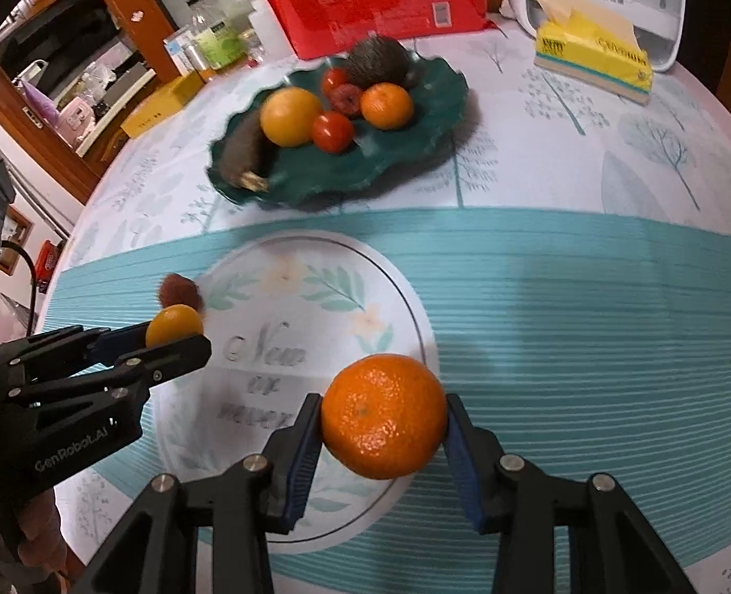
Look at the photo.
Comparing how far the orange tangerine at (383, 413) and the spot at (569, 311) are from the camera, the nearer is the orange tangerine at (383, 413).
From the spot at (559, 531) to the orange tangerine at (383, 413) it is 11.2 centimetres.
As far as I can tell, the spot at (603, 113) is 20.2 centimetres from the camera.
